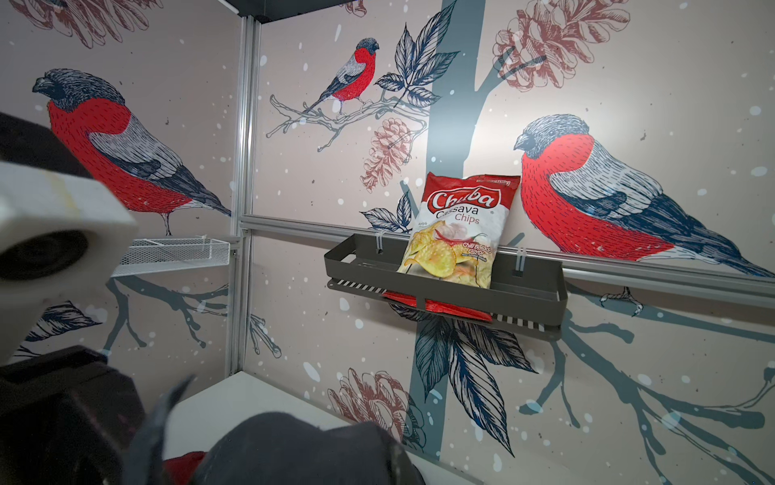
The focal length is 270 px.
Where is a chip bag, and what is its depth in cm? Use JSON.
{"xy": [464, 209], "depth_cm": 48.6}
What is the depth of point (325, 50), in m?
0.692
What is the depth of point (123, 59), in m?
0.555
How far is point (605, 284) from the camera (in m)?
0.481
